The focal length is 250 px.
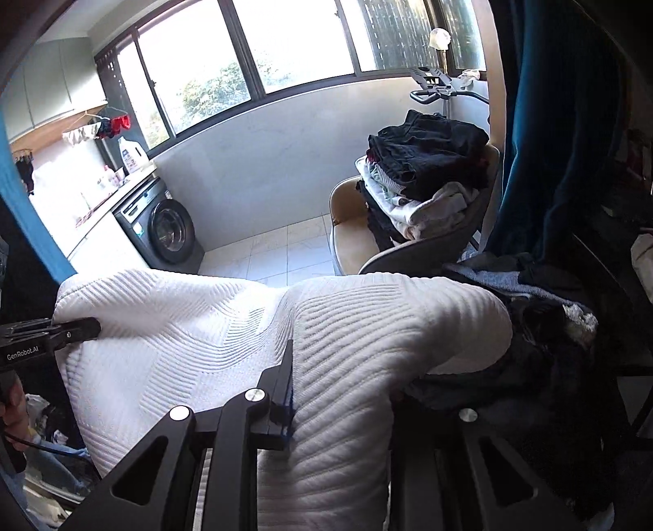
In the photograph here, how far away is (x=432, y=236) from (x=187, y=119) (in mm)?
1811

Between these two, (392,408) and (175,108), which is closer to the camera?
(392,408)

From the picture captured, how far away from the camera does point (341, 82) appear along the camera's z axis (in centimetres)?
131.0

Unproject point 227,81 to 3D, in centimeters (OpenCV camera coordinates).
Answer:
(-66.5, -134.3, 121.1)

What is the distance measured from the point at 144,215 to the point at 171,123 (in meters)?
0.74

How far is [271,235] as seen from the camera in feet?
6.48

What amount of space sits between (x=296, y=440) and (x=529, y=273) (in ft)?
1.66

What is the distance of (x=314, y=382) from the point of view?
0.08 metres

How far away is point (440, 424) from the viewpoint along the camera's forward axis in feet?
0.20

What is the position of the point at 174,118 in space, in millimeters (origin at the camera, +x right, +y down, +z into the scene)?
(-1096, -1175, 1304)

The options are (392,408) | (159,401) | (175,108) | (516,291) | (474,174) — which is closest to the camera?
(392,408)

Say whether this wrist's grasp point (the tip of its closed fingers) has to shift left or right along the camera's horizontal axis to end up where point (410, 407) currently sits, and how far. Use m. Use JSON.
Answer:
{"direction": "right", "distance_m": 0.027}

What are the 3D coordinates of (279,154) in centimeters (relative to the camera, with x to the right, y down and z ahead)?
(-32.3, -88.6, 159.7)

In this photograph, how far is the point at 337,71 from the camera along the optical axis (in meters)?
1.26

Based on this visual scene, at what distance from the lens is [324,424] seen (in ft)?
0.22

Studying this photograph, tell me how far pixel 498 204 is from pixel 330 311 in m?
0.67

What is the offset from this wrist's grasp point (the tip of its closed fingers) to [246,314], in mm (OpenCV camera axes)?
(-52, -14, 27)

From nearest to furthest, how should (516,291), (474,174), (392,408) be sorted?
(392,408) < (516,291) < (474,174)

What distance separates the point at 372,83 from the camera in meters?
1.30

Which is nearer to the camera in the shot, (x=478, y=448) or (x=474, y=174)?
(x=478, y=448)

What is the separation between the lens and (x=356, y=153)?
5.487 feet

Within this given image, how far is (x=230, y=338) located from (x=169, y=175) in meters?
1.96

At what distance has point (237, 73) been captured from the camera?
1180 mm

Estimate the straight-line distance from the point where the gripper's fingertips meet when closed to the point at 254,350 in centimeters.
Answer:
4.5

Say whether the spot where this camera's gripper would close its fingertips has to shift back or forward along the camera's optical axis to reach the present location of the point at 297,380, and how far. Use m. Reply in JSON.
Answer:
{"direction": "back", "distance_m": 0.049}

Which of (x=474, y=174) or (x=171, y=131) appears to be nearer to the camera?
(x=474, y=174)

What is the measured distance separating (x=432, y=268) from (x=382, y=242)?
21.9cm
